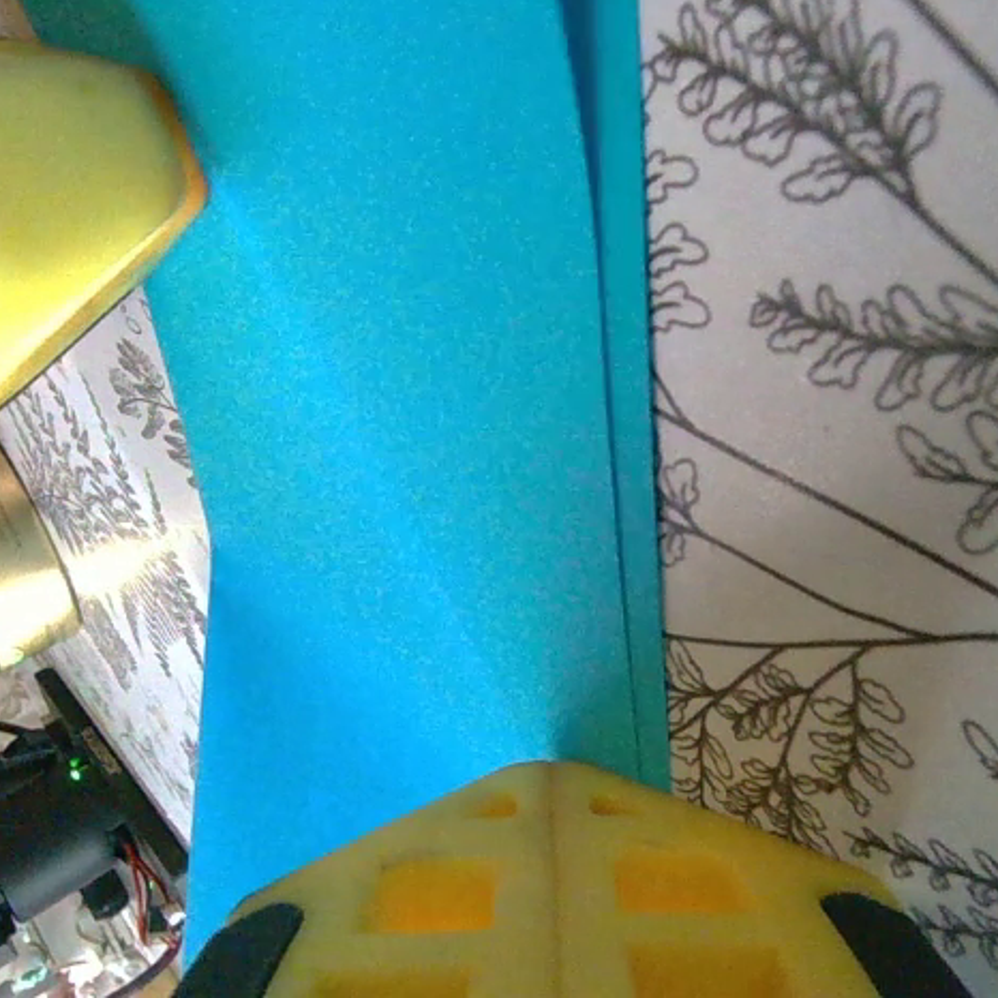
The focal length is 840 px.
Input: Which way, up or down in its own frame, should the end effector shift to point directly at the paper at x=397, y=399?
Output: up
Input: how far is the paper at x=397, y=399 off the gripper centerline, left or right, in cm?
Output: 1.7 centimeters to the left
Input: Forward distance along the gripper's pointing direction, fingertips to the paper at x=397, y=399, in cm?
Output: 1.0 centimeters
